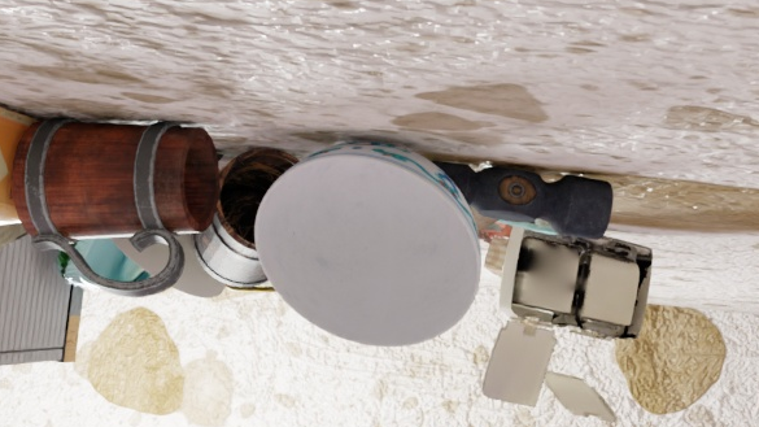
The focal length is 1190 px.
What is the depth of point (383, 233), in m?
0.73
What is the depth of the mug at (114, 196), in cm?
75.2
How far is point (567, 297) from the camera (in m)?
1.12
